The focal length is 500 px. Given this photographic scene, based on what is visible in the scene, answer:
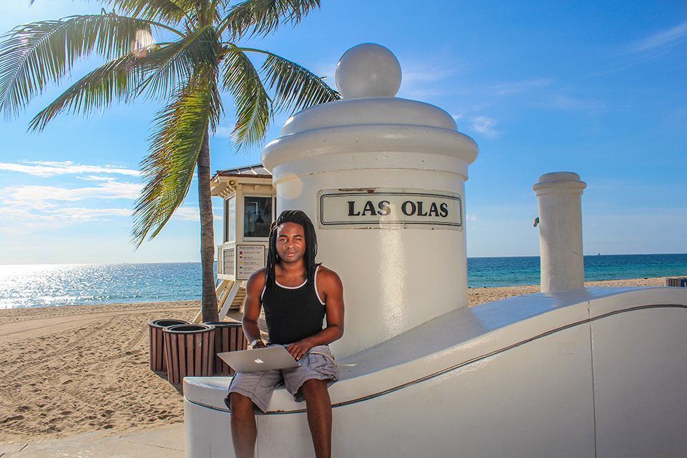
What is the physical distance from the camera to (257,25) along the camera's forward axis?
32.6 ft

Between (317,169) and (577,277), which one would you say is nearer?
(317,169)

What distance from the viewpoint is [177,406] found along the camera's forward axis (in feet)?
20.1

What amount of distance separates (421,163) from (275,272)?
966mm

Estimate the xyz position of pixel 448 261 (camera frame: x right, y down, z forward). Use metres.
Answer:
(0.59, 0.18, 2.77)

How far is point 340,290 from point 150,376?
20.4ft

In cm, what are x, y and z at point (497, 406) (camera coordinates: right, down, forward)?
(67, 77, 215)

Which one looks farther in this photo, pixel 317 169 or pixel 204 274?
pixel 204 274

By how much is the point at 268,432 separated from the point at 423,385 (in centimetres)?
69

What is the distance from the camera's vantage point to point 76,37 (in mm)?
8125

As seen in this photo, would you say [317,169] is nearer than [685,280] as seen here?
Yes

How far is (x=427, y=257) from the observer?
2.69 meters

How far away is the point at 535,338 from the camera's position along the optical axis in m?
2.17

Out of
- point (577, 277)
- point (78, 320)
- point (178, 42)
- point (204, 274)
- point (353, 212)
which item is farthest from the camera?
point (78, 320)

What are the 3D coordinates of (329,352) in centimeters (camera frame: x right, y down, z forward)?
(-6, 57, 230)

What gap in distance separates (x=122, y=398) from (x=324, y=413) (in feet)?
17.9

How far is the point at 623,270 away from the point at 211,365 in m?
72.8

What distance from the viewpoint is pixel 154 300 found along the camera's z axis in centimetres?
4519

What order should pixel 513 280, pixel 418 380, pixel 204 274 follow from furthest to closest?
pixel 513 280 → pixel 204 274 → pixel 418 380

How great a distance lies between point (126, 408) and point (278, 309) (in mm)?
4614

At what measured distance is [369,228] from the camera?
2.63 metres

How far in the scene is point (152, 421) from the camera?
551 centimetres

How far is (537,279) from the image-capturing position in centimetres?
5594
